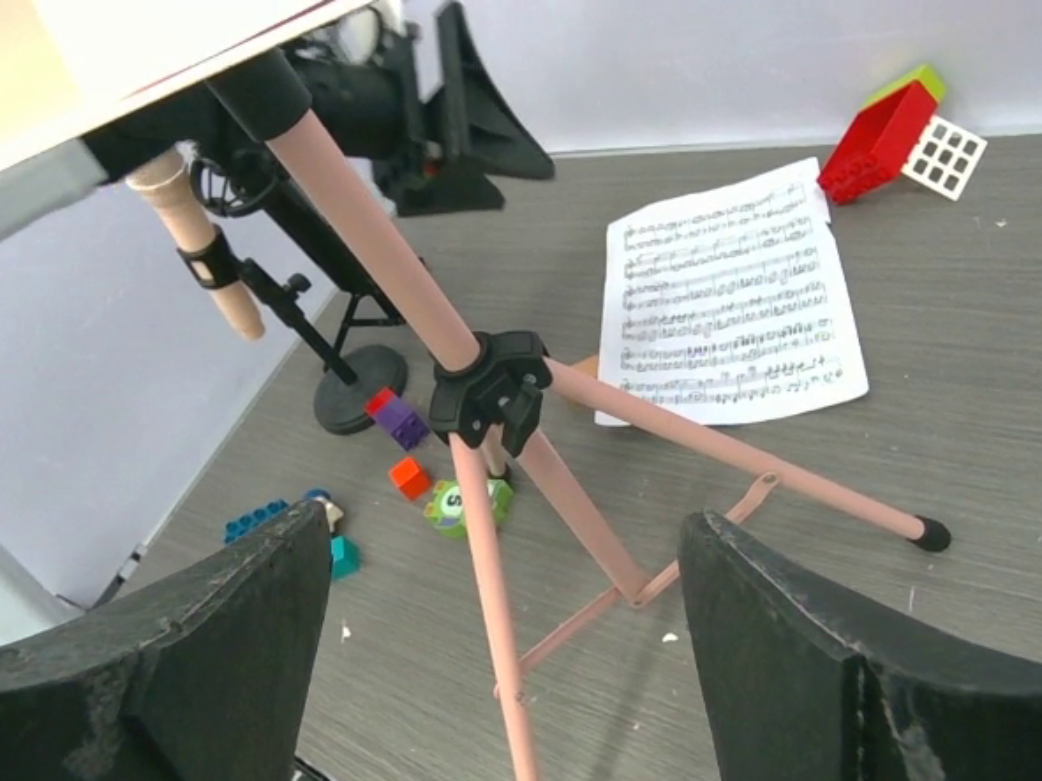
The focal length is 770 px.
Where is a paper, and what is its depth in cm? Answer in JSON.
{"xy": [727, 325], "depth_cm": 65.8}
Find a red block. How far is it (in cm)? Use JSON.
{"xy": [887, 127], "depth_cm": 63.8}
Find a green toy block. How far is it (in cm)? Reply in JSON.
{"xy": [436, 519], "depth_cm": 65.5}
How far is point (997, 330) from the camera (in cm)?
54.5
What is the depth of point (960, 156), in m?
0.642
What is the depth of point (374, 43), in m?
0.473
